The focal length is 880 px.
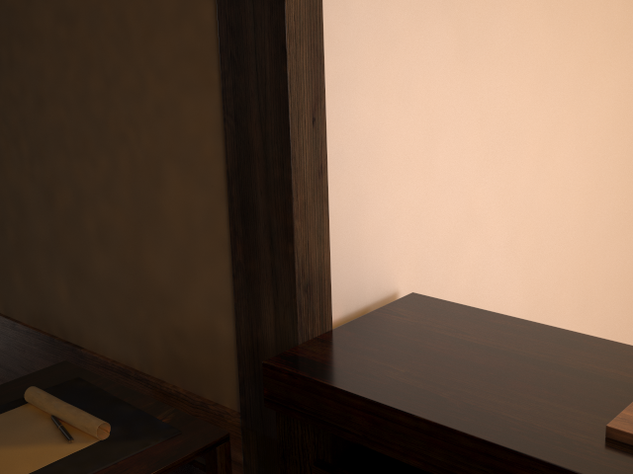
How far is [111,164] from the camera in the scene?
81.0 inches

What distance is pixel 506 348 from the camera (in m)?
1.69

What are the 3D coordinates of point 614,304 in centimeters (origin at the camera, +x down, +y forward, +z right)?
(23, 304, 103)

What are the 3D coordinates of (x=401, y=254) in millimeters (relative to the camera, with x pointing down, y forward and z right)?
(40, 2019, 195)

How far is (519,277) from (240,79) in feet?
3.78

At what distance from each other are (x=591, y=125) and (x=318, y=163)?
131cm

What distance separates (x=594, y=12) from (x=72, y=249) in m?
1.64

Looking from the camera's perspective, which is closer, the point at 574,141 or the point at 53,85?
the point at 53,85

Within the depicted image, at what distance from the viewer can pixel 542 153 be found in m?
2.46

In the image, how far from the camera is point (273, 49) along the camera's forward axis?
1607 millimetres

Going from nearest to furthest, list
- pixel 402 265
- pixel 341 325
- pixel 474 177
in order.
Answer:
pixel 341 325 < pixel 402 265 < pixel 474 177

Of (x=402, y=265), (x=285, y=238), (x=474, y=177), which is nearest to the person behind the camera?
(x=285, y=238)

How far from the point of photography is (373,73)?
1840 millimetres

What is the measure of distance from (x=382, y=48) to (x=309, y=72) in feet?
0.90

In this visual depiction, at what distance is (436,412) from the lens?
57.0 inches

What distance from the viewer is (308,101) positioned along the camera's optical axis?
1.65 meters

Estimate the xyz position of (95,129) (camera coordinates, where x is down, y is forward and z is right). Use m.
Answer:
(-0.25, 2.07, -0.52)

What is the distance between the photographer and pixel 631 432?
1324mm

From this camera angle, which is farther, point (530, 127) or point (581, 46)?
point (581, 46)

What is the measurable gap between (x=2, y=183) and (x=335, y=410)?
1329 millimetres

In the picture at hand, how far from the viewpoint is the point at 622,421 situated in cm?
136

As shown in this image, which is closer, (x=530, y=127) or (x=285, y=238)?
(x=285, y=238)

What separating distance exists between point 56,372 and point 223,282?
54 cm
